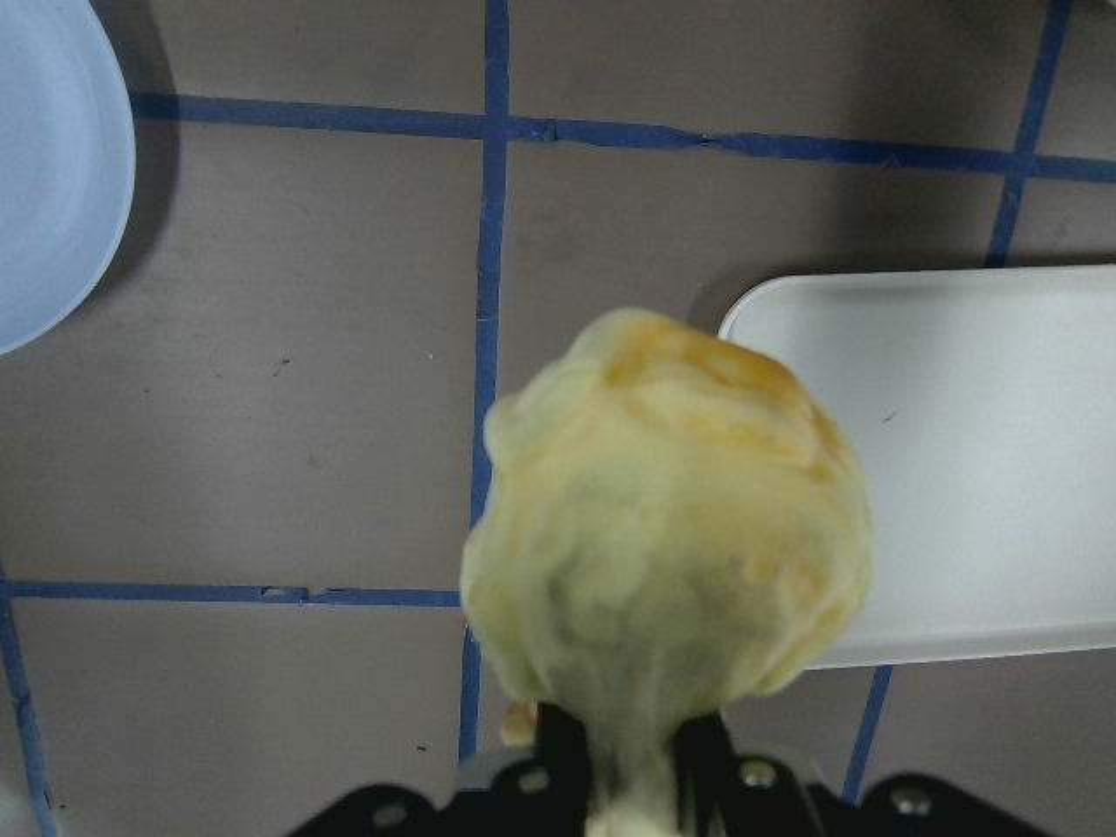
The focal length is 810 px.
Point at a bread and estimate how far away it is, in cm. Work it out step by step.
Location: (672, 522)
Edge pixels: (490, 460), (793, 679)
Apparent span = √((793 - 490)² + (679 - 460)²) = 374 px
True span ≈ 6.8 cm
Distance = focal length · true span / apparent span = 810 · 6.8 / 374 = 14.7 cm
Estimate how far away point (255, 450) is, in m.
0.394
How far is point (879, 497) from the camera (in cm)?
42.3
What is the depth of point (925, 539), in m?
0.435
